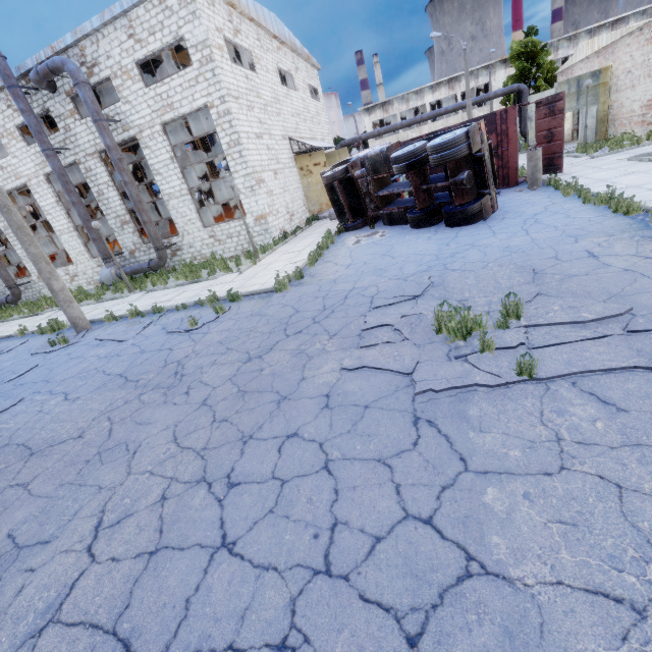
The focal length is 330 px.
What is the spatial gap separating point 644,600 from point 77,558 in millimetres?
4377

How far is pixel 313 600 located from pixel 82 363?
8654 mm

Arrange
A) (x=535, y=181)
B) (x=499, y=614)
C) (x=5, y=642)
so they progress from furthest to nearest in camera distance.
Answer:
(x=535, y=181) → (x=5, y=642) → (x=499, y=614)

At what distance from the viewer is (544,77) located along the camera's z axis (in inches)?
1123

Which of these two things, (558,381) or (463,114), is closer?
(558,381)

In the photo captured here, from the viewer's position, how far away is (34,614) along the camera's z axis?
8.88ft

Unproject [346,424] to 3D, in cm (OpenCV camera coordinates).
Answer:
(24, 113, 376)

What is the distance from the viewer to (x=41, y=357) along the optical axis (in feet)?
32.4

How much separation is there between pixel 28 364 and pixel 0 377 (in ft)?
2.16

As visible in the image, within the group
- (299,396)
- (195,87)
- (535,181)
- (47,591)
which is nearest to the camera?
(47,591)

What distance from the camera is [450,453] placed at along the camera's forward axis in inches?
120

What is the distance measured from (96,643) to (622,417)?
4.62 meters

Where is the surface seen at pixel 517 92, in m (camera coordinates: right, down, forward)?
(17.05, -20.87, 29.09)

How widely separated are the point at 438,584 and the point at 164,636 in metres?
1.96

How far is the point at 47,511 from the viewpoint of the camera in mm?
3766

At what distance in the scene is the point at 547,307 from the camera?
4.84 meters

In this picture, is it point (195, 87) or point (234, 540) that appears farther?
point (195, 87)

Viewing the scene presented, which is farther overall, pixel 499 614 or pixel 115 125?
pixel 115 125

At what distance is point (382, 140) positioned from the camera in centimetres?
4925

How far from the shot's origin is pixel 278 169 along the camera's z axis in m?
18.8

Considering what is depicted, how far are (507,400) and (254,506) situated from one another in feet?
9.11

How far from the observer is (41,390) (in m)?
7.32

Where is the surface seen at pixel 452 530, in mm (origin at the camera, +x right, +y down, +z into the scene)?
(949, 1528, 2439)
